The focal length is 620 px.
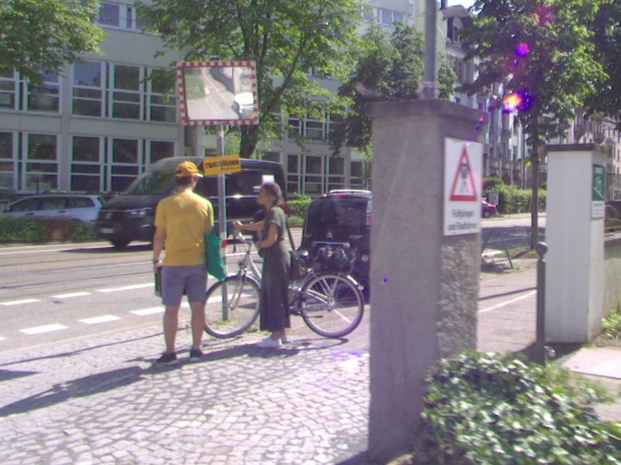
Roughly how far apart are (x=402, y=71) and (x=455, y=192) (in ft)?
117

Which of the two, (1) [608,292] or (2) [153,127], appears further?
(2) [153,127]

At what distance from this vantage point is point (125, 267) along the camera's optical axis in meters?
13.9

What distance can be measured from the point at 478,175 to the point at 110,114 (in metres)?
33.3

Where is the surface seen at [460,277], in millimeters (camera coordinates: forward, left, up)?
(3465, -853, -250)

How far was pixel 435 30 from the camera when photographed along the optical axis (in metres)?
3.53

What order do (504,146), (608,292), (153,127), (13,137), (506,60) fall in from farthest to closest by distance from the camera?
(504,146) > (13,137) > (153,127) > (506,60) > (608,292)

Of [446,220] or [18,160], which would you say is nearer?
[446,220]

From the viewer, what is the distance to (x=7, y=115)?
32.7 meters

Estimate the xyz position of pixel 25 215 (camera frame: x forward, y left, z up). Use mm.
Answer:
(22720, 9138, 624)

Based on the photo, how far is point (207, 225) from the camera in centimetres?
605

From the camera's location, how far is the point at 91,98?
126ft

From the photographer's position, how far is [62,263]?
1434 cm

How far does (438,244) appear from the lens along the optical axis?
3.29 metres

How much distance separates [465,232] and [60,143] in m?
33.2

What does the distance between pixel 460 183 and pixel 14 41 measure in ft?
64.7

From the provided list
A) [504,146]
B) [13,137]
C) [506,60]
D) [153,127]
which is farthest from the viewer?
[504,146]

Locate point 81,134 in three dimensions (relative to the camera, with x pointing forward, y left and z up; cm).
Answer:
(3405, 1128, 480)

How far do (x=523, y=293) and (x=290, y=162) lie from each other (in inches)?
1723

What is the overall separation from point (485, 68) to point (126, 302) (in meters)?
12.6

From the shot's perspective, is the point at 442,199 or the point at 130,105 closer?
the point at 442,199

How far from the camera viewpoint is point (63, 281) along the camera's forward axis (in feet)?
38.6

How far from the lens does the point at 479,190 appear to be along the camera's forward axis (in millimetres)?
3593
